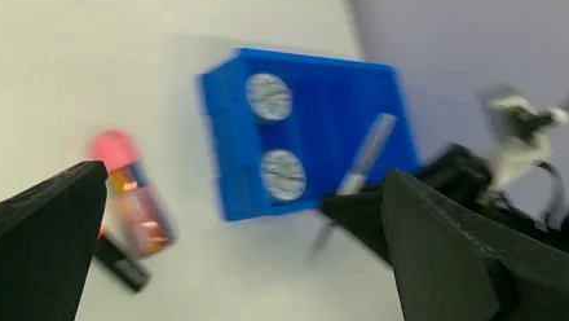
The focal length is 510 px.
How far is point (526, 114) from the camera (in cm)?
35.8
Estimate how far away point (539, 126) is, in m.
0.357
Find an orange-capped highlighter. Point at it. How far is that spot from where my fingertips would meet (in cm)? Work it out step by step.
Where the fingertips would meet: pixel (240, 176), depth ≈ 14.9 cm
Orange-capped highlighter: pixel (148, 232), depth ≈ 49.9 cm
Ahead = object depth - fingertip depth = 49.9 - 14.9 = 35.0 cm
Right of the fingertips ≈ -10.5 cm
Down from the fingertips ≈ 9.4 cm
Distance = sqrt(ahead^2 + right^2 + down^2) = sqrt(35.0^2 + (-10.5)^2 + 9.4^2) = 37.7 cm
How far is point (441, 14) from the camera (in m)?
0.859
